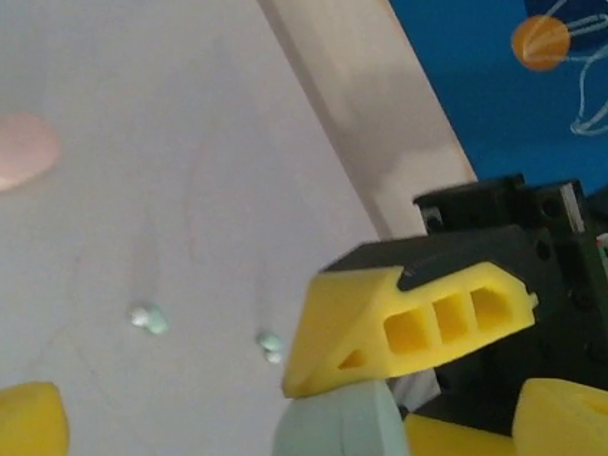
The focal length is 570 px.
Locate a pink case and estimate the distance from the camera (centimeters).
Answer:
(12, 150), 33.5 centimeters

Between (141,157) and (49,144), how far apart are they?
0.330ft

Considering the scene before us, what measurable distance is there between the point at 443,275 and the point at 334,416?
0.143ft

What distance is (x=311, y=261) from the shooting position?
0.593 m

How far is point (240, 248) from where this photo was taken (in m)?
0.512

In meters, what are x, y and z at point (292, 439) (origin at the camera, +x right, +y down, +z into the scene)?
(-0.002, 0.042, 0.115)

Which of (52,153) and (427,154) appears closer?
(52,153)

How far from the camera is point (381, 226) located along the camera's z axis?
803mm

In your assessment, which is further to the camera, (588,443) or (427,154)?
(427,154)

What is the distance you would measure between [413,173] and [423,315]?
25.41 inches

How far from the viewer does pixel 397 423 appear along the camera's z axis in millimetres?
126

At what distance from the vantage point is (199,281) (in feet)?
1.501

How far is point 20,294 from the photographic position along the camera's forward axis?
0.337m

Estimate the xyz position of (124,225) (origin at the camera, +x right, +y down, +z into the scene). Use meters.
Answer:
(-0.134, -0.002, 0.416)

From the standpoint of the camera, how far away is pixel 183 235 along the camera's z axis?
460mm

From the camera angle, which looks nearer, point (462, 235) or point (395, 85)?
point (462, 235)

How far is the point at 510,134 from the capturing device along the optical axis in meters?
0.694

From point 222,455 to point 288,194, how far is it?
27.6 centimetres
